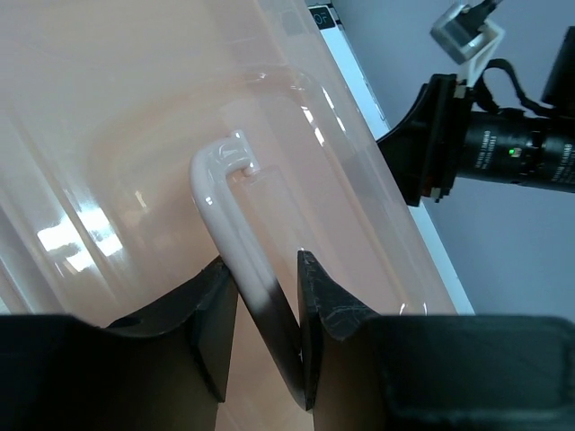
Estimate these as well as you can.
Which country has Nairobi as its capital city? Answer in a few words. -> Kenya
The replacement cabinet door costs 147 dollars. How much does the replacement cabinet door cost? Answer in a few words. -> 147 dollars
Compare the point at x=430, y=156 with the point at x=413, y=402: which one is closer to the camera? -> point at x=413, y=402
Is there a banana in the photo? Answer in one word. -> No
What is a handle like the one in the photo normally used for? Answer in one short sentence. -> It is used to pull something open or push it closed.
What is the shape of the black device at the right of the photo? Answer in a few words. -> Roughly cylindrical
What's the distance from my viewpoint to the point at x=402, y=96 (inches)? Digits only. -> 23.0
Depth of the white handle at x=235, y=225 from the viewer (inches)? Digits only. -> 4.9
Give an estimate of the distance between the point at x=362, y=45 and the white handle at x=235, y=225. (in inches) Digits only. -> 22.7
